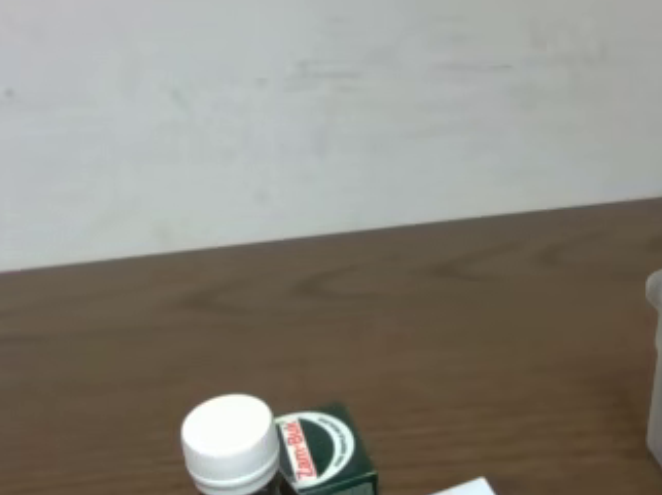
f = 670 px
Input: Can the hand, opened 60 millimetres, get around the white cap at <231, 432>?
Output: yes
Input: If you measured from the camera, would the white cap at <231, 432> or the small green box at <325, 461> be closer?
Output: white cap
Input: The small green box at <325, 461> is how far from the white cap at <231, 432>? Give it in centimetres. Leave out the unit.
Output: 11.9
